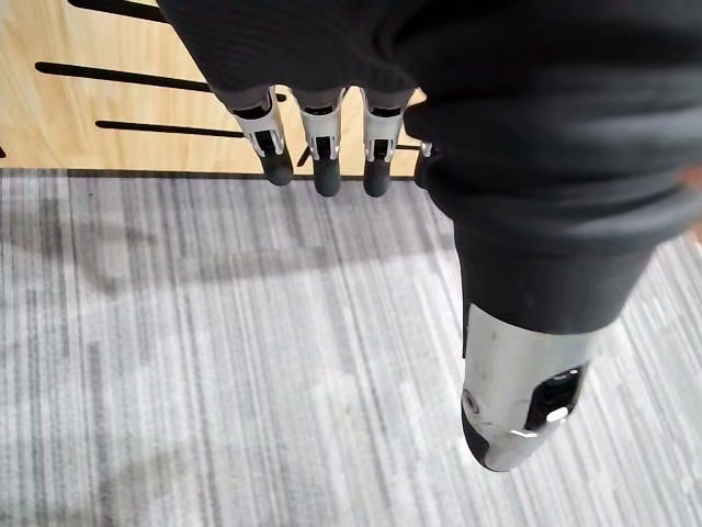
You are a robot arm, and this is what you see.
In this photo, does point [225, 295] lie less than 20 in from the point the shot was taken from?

No

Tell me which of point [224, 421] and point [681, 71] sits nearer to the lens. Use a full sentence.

In this photo, of point [224, 421] and point [681, 71], the one closer to the camera is point [681, 71].

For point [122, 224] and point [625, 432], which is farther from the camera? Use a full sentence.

Comparing how far point [122, 224] and point [625, 432] are from the camera, the farther is point [625, 432].

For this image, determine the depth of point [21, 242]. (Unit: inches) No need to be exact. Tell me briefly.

From the lens, point [21, 242] is about 21 in away.

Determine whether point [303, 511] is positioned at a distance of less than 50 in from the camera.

Yes

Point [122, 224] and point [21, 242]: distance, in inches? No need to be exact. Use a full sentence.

A straight line from point [122, 224] to point [21, 242] would be 6 in long.

